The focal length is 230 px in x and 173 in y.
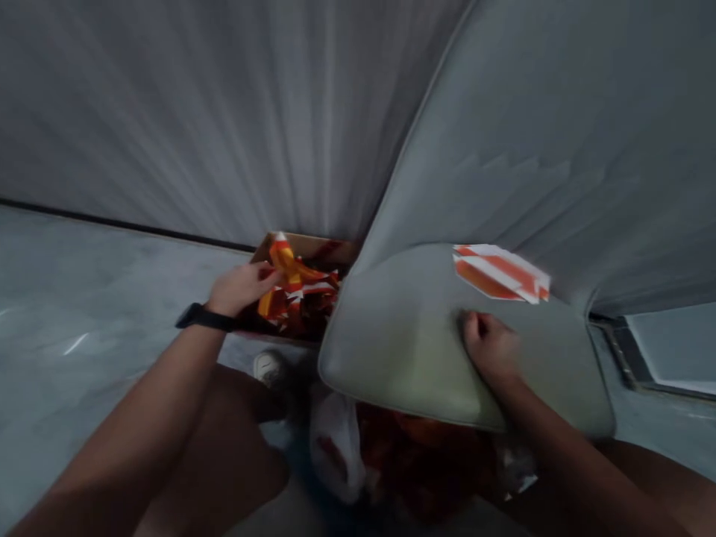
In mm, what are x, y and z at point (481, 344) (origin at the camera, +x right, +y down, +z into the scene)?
(190, 158, 381)

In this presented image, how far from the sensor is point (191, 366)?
0.254 metres

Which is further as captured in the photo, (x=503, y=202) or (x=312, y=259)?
(x=312, y=259)

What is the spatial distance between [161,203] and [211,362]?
0.842 m

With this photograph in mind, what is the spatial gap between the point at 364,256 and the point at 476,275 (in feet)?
0.760

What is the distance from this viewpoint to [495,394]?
1.175 feet

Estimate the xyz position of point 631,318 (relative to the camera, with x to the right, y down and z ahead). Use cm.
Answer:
(103.4, 25.2, 98.4)

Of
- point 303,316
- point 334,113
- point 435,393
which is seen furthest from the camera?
point 303,316

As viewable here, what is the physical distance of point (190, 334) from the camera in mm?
271

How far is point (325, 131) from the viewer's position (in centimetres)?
43.6

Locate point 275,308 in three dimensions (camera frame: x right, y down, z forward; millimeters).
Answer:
(-236, 151, 645)

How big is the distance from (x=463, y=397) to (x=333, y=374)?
0.649ft

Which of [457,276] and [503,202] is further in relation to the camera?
[457,276]

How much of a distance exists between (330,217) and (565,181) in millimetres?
491

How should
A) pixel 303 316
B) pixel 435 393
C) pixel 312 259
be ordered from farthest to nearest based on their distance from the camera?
1. pixel 312 259
2. pixel 303 316
3. pixel 435 393

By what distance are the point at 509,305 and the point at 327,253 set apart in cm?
52.6

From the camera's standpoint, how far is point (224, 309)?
304 millimetres

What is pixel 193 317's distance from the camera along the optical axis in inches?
11.13

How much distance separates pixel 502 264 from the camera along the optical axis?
0.499 meters

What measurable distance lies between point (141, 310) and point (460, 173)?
1095 mm

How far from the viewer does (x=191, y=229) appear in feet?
2.993

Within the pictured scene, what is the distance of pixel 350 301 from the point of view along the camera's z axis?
431mm

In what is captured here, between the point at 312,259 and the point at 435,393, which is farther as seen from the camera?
the point at 312,259
